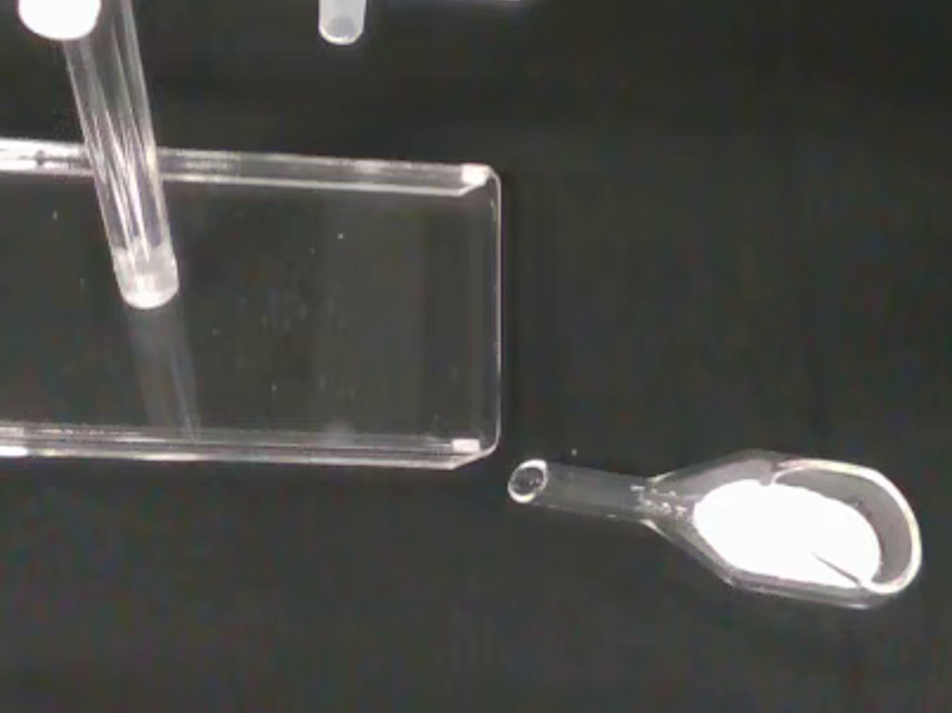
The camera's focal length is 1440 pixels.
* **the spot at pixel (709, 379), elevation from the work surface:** 0.0 centimetres
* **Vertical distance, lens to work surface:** 36.4 centimetres
